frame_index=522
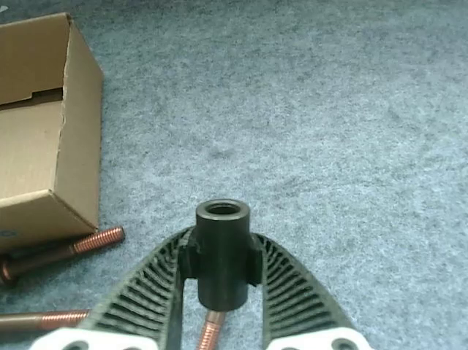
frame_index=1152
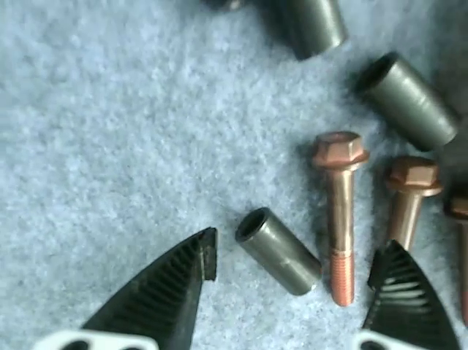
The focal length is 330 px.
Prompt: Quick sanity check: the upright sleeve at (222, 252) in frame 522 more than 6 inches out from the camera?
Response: no

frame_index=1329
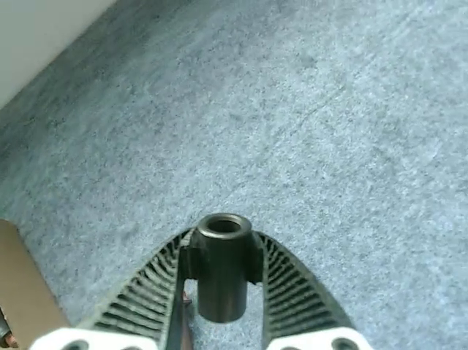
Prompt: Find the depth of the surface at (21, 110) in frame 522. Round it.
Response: Somewhere near 10 inches.

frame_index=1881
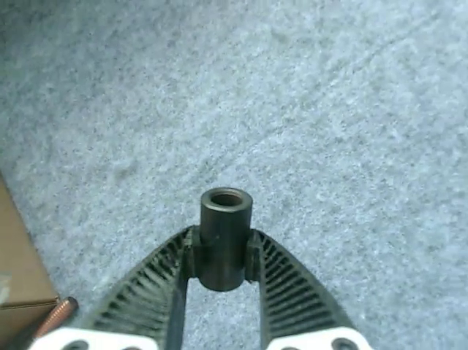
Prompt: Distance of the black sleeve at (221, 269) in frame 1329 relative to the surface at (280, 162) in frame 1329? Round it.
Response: Around 6 inches, point to point.

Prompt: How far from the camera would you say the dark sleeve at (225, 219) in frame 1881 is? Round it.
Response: About 4 inches from the camera.

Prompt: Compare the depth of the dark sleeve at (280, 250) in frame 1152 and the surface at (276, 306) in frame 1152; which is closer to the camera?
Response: The dark sleeve at (280, 250) in frame 1152, by the look of it.

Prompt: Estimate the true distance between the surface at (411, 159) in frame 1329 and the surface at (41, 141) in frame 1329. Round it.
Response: Roughly 14 inches.

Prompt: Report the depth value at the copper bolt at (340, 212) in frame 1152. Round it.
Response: I'd say 5 inches.

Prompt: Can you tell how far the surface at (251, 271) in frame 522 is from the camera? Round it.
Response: The depth is 5 inches.

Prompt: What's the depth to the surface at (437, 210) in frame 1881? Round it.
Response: It's roughly 6 inches from the lens.

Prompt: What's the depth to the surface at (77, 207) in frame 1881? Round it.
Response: Close to 8 inches.

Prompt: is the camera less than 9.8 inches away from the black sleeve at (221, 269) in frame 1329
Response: yes

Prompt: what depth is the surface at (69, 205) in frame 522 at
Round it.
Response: I'd estimate 7 inches.

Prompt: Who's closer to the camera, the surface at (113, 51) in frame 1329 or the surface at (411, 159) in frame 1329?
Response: The surface at (411, 159) in frame 1329, by the look of it.

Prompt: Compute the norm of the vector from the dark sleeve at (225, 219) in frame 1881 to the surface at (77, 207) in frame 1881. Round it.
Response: That's roughly 6 inches.

